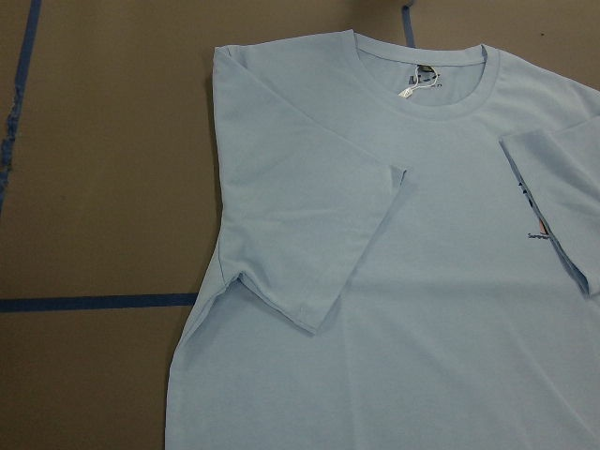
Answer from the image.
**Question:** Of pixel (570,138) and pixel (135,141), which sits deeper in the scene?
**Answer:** Pixel (570,138).

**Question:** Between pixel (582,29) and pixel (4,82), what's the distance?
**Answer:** Roughly 0.677 metres.

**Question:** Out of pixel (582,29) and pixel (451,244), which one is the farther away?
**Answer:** Pixel (582,29).

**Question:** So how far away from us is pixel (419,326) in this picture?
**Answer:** Roughly 0.376 metres.

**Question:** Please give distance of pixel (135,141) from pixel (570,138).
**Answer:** Roughly 0.466 metres.

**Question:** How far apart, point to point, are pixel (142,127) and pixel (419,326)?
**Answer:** Roughly 0.307 metres.

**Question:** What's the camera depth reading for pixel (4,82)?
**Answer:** Roughly 0.396 metres.

